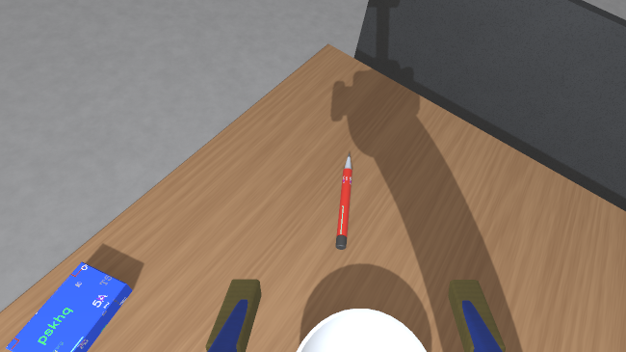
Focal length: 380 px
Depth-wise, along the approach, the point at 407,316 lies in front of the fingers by 6.6 inches.
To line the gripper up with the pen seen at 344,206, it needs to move 0.4 inches to the left.
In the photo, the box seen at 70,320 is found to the left of the gripper.
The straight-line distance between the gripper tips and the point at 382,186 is 12.7 inches.
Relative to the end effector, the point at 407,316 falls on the right.
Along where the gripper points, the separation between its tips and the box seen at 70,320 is 4.4 inches.
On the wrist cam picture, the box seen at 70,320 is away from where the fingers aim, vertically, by 5.9 inches down.
